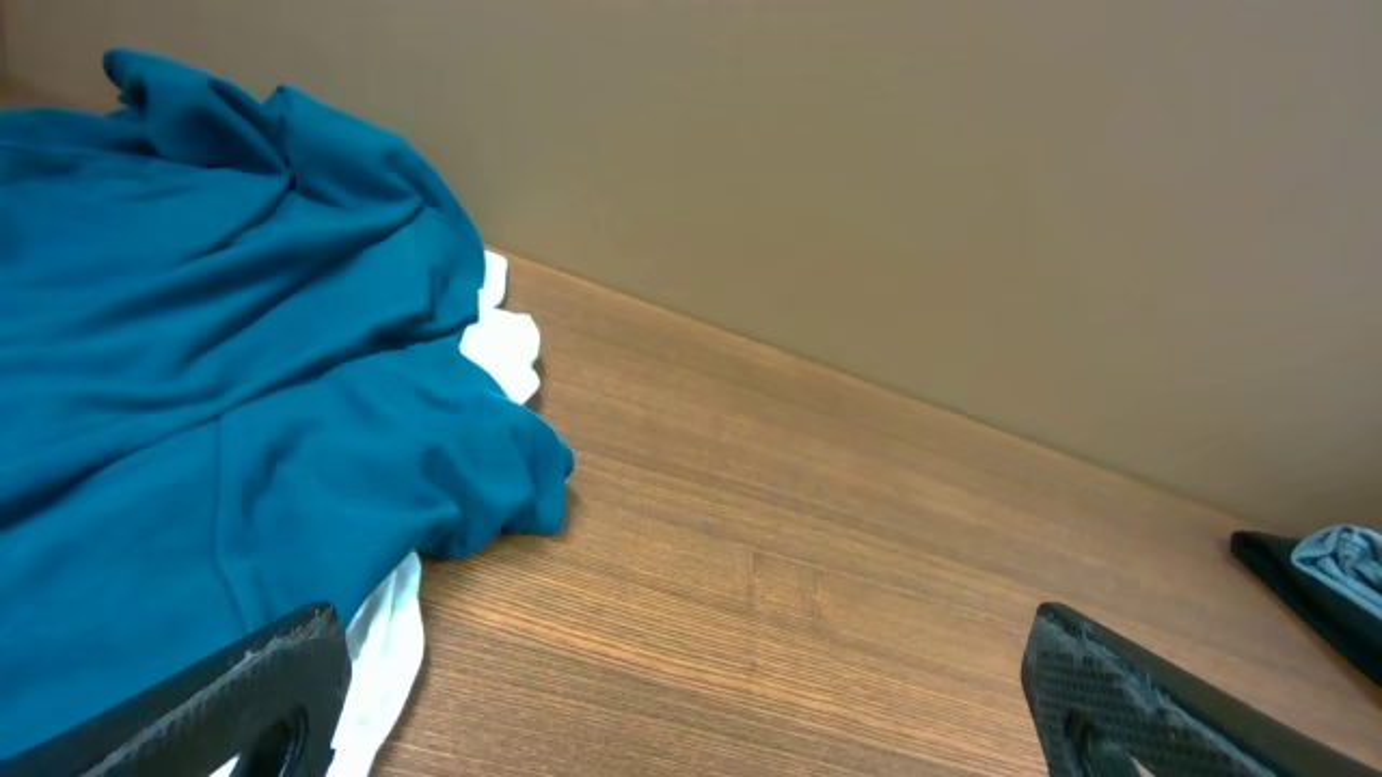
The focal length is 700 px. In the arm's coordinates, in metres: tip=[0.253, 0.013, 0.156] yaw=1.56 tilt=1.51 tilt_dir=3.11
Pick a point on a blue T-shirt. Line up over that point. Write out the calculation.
Blue T-shirt: pixel (217, 411)
Where the gripper would land: below the image
Error right in the image ≈ -0.158 m
Error up in the image ≈ 0.178 m
Image right, in the arm's axes = (cos(yaw), sin(yaw)) = (cos(1.56), sin(1.56)) = (0.011, 1.000)
Image up, in the arm's axes = (-sin(yaw), cos(yaw)) = (-1.000, 0.011)
Move = error right × image right + error up × image up = -0.158 × (0.011, 1.000) + 0.178 × (-1.000, 0.011) = (-0.180, -0.156) m
Target = tip + move = (0.253, 0.013) + (-0.180, -0.156) = (0.073, -0.143) m
Length of the move = √((-0.180)² + (-0.156)²) = 0.238 m
Already lined up (within 0.02 m)? 0.238 ≥ 0.02, so no
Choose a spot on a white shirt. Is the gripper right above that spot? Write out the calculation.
White shirt: pixel (387, 646)
Where the gripper would land: below the image
Error right in the image ≈ -0.057 m
Error up in the image ≈ 0.106 m
Image right, in the arm's axes = (cos(yaw), sin(yaw)) = (cos(1.56), sin(1.56)) = (0.011, 1.000)
Image up, in the arm's axes = (-sin(yaw), cos(yaw)) = (-1.000, 0.011)
Move = error right × image right + error up × image up = -0.057 × (0.011, 1.000) + 0.106 × (-1.000, 0.011) = (-0.107, -0.056) m
Target = tip + move = (0.253, 0.013) + (-0.107, -0.056) = (0.146, -0.043) m
Length of the move = √((-0.107)² + (-0.056)²) = 0.121 m
Lined up (within 0.02 m)? 0.121 ≥ 0.02, so no
